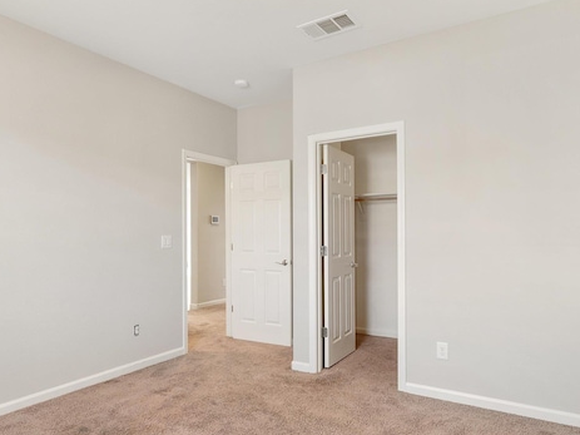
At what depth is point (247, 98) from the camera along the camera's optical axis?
15.5 feet

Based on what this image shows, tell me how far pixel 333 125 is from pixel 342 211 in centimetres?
90

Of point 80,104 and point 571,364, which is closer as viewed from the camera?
point 571,364

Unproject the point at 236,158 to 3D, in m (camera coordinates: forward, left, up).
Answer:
(5.12, 0.69, 0.73)

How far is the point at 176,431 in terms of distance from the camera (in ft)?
7.98

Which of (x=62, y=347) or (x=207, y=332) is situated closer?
(x=62, y=347)

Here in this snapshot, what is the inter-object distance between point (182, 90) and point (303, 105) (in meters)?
1.44

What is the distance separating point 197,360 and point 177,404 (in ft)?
3.53

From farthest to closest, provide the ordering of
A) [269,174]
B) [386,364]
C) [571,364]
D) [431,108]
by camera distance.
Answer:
[269,174], [386,364], [431,108], [571,364]

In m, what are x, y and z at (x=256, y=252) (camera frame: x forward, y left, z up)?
(4.71, 0.41, -0.42)

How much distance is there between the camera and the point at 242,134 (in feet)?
16.8

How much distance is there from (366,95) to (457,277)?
1635 millimetres

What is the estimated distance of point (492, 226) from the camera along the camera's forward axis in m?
2.94

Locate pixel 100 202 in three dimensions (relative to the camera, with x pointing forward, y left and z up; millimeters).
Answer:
(3423, 1642, 125)

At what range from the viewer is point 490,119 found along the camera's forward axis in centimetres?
299

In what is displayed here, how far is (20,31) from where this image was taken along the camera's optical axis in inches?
116

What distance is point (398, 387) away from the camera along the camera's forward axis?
318 cm

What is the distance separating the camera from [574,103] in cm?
274

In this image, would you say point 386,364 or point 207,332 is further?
point 207,332

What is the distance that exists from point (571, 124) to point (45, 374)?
13.4 feet

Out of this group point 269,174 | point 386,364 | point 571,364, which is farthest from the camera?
point 269,174

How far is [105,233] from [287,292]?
2.02 m

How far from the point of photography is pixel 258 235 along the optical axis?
4698 millimetres
